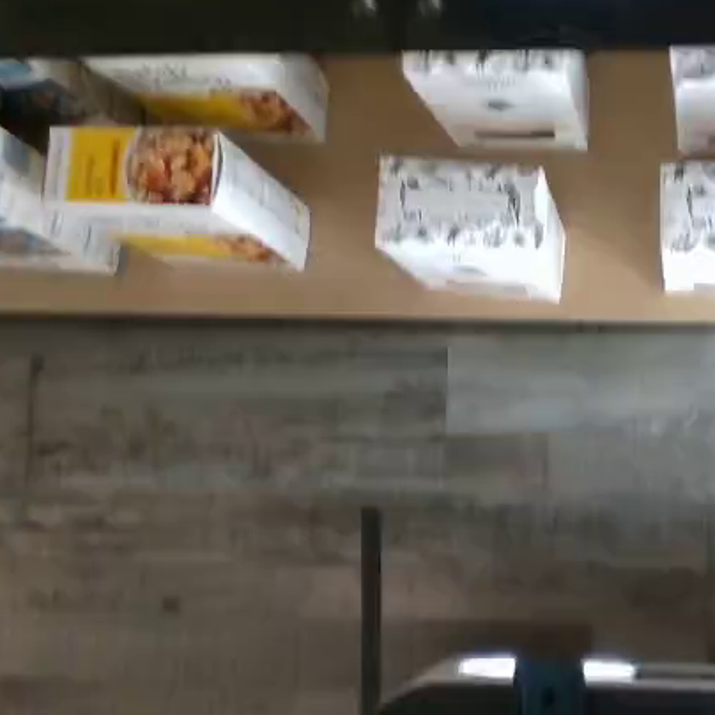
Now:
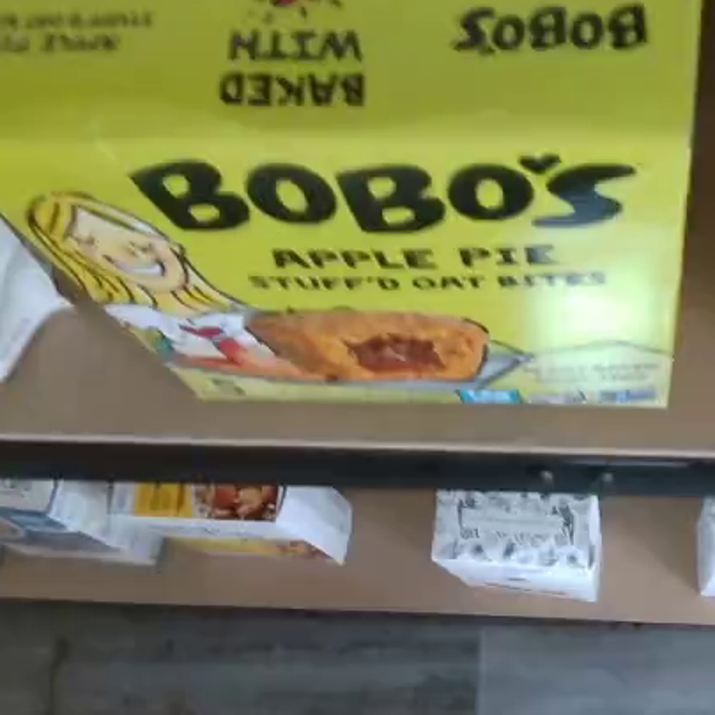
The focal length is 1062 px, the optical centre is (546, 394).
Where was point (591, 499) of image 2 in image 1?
[538, 177]
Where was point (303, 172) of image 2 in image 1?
out of view
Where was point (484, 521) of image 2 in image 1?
[427, 202]
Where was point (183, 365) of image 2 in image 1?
out of view
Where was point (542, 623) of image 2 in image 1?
[510, 330]
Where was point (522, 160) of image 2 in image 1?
out of view
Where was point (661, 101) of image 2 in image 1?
out of view
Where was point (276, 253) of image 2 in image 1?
out of view
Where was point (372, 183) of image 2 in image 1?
out of view
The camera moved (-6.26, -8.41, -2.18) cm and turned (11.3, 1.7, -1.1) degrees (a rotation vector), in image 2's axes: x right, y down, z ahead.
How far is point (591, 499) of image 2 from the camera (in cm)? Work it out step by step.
In image 1: (538, 177)
Lens distortion: small
Without the rotation = (538, 177) rotated by (-11.3, -1.7, 1.1) degrees = (509, 389)
Disparity in y = 389 - 499 = -110 px
Pixels from centre = 389 - 394 = -5 px
Depth = (focal length * move down - pixels from centre * move ahead) / disparity = (1062 * (-8.41) - (-5) * (-2.18)) / (-110) = (-8931.42 - 10.9) / (-110) = -8942.32 / (-110) = 81.3 cm
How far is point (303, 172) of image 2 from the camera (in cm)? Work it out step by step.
In image 1: out of view, so can't triangulate
Depth by eye ≈ 21.7 cm
